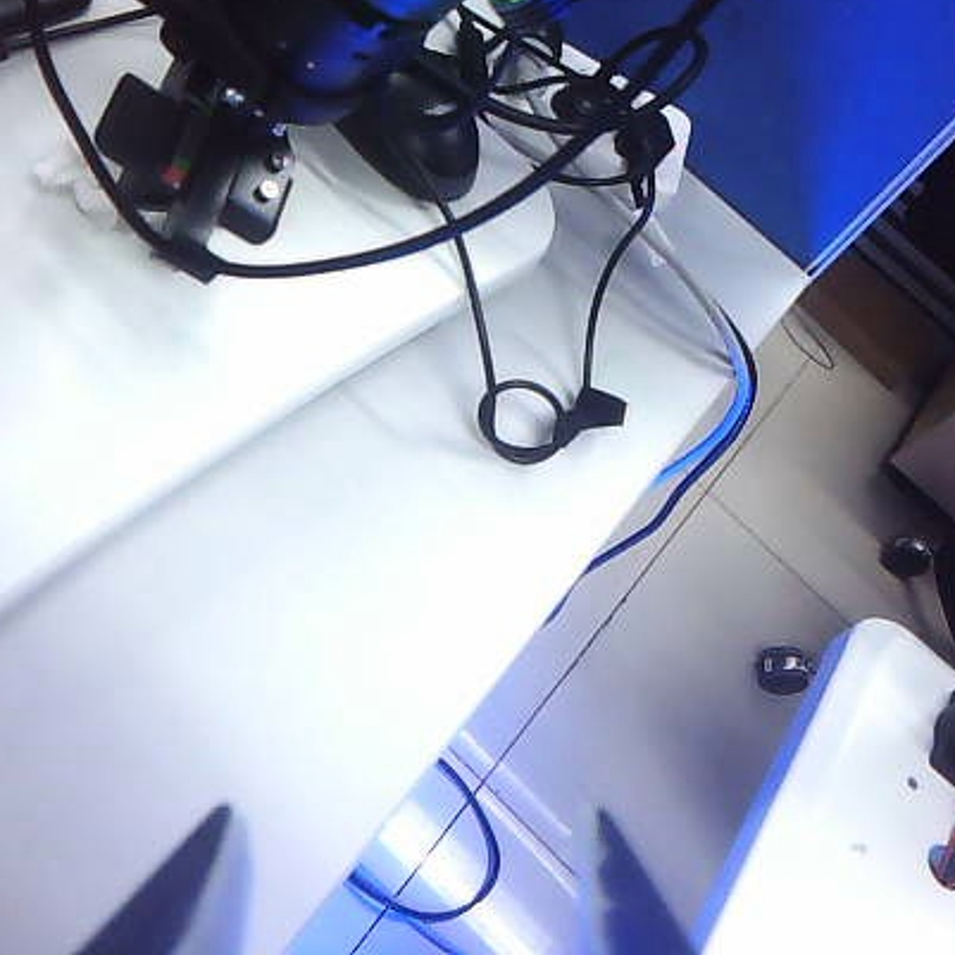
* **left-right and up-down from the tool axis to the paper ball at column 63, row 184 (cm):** left: 17.0 / down: 5.7
